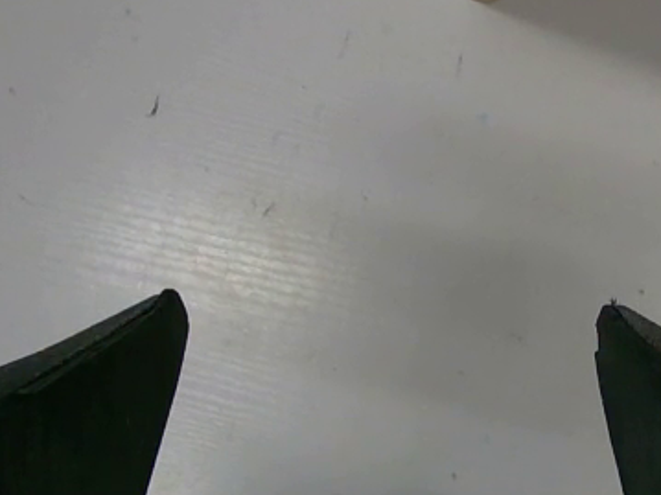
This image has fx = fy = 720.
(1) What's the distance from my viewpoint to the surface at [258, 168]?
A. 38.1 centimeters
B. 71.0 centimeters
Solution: A. 38.1 centimeters
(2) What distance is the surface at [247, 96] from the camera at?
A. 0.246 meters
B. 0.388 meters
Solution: B. 0.388 meters
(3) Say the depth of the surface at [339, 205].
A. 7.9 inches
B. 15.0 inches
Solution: B. 15.0 inches
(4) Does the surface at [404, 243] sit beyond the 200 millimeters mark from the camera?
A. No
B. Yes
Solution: B. Yes
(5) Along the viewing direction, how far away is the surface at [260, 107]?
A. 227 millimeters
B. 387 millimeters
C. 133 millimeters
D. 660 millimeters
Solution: B. 387 millimeters
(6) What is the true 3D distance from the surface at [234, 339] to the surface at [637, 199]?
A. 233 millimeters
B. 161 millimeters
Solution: A. 233 millimeters
